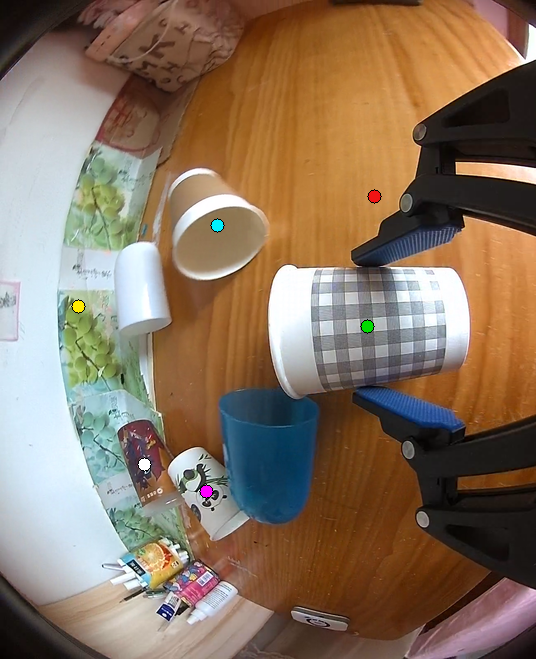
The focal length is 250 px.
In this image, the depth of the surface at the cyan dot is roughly 15.9 cm.
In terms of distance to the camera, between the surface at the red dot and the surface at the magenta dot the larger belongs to the surface at the magenta dot.
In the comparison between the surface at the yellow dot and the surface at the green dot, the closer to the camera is the surface at the green dot.
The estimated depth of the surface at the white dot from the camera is 22.1 cm.
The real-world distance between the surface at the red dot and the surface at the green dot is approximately 11.5 cm.
